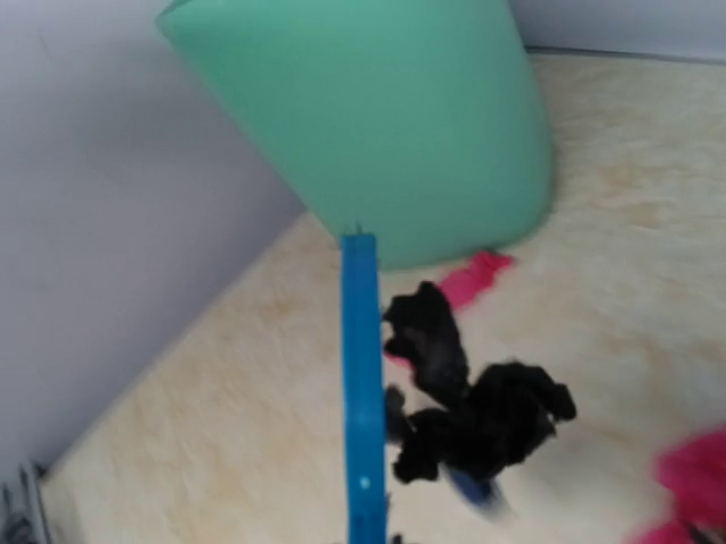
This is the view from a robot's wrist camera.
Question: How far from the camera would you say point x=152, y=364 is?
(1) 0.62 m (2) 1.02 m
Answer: 1

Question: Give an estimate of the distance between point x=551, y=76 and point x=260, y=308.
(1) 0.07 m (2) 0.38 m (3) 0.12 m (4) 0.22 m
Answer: 2

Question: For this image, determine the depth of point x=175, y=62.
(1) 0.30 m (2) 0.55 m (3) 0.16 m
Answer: 2

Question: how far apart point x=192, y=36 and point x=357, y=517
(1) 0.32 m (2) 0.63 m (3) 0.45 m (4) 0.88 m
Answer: 1

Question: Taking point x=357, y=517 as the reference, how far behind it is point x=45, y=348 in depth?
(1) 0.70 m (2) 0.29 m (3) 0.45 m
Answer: 3

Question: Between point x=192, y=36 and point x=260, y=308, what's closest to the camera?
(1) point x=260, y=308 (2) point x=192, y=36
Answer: 2

